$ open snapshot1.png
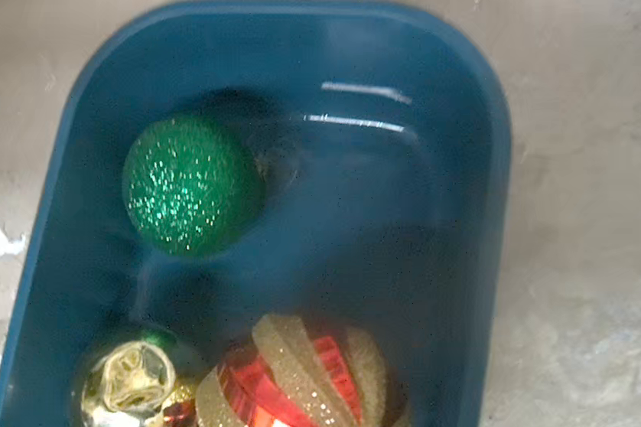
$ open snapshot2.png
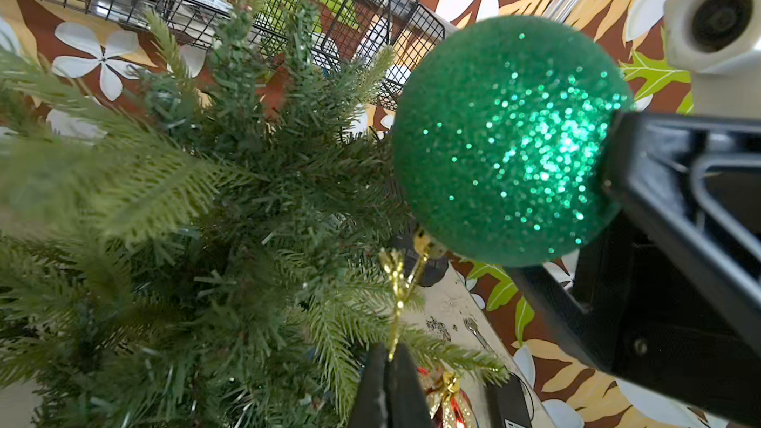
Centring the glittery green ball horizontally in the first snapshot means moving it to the right.
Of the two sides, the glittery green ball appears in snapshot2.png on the right.
